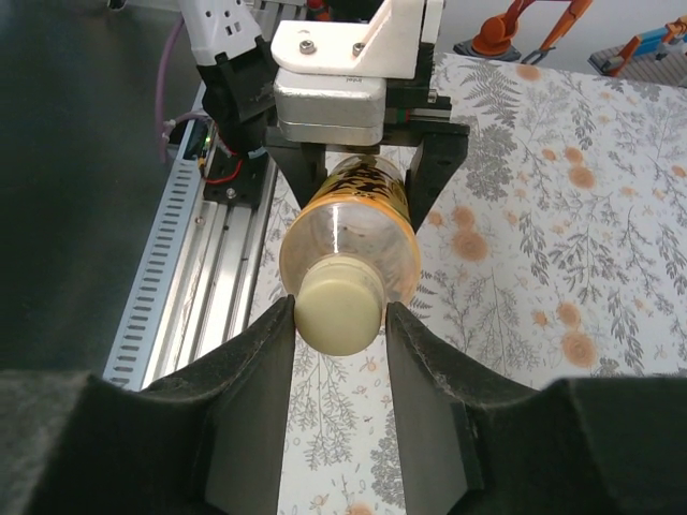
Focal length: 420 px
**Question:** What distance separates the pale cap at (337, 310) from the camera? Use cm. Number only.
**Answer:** 14.0

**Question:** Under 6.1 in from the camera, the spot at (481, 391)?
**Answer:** yep

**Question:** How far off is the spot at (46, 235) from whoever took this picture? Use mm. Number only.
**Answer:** 486

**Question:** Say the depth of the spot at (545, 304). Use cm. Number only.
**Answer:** 50.9

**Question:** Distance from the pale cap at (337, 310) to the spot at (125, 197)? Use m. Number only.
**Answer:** 0.473

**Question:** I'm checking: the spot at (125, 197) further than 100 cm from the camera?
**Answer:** nope

